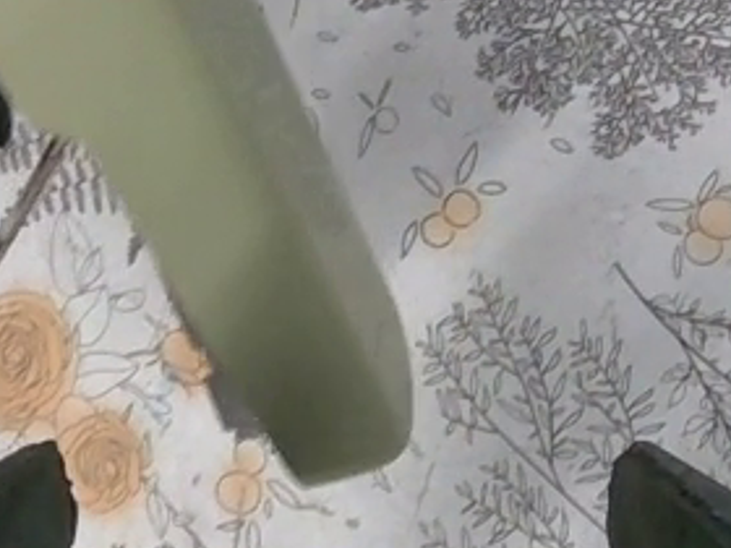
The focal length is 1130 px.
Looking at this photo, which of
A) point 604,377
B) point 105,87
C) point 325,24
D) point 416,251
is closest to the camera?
point 105,87

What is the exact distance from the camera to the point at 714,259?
0.259 m

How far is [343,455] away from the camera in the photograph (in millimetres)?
136

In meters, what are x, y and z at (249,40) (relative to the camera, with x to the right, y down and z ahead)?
(-0.012, -0.024, 0.119)

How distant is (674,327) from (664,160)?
1.55 inches

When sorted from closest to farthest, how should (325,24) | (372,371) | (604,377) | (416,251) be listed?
(372,371)
(604,377)
(416,251)
(325,24)

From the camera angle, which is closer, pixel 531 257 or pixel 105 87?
pixel 105 87

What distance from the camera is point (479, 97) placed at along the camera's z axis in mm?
285

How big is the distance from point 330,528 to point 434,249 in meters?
0.074

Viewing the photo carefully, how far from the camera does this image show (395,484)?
27.5 cm

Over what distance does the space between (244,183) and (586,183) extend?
169mm

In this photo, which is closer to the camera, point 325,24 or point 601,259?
point 601,259

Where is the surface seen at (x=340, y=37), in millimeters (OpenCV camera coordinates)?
(-7, -62, 301)

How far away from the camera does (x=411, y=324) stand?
28.0 centimetres

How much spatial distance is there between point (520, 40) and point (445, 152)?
0.033 m

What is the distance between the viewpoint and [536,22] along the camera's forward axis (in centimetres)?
28.3

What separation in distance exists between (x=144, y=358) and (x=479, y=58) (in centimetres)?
11.8

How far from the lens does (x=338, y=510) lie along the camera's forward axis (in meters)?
0.279

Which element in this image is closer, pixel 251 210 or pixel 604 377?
pixel 251 210

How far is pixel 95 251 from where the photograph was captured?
1.036ft

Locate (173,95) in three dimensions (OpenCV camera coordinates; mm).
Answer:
(-19, -17, 109)

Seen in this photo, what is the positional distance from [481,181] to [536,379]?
51 mm

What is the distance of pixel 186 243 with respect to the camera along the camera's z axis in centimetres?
11.9
